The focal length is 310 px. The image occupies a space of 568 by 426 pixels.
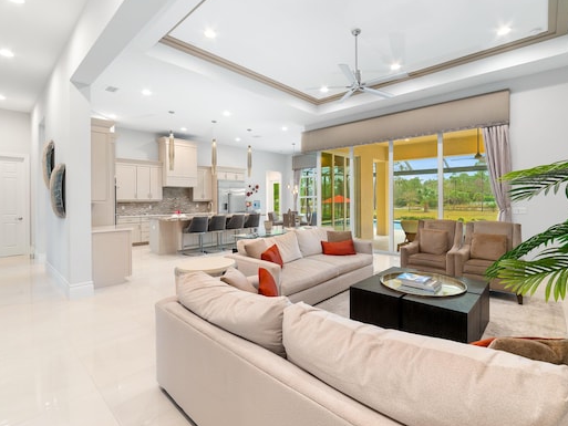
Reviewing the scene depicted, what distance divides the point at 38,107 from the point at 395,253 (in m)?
7.52

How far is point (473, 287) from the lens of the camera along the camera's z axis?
2757 mm

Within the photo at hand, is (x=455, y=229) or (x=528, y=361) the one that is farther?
(x=455, y=229)

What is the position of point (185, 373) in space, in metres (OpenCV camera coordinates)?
(-0.52, 0.86, 1.73)

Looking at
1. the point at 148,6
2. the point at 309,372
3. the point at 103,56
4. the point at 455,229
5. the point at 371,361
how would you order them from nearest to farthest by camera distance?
the point at 371,361, the point at 309,372, the point at 148,6, the point at 103,56, the point at 455,229

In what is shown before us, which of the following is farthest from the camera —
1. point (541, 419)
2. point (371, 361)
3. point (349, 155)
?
point (349, 155)

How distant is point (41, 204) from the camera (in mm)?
6241

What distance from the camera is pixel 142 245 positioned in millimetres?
8357

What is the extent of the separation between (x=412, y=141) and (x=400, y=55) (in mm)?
2094

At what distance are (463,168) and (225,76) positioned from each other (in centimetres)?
430

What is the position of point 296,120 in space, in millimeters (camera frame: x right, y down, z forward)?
(304, -2122, 6955)

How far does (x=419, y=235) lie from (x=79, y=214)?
4.62 m

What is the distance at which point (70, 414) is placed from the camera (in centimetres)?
195

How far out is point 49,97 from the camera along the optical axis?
5095mm

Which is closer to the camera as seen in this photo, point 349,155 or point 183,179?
point 349,155

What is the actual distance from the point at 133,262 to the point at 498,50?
23.2 feet

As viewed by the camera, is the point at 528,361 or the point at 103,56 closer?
the point at 528,361

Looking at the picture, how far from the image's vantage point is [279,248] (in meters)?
3.85

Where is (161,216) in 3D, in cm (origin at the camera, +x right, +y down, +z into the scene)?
(-312, 7, 825)

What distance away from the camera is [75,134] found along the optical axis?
4034 mm

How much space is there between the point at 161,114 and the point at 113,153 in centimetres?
206

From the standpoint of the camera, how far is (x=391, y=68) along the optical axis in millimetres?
4613

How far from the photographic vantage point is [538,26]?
3.48 meters
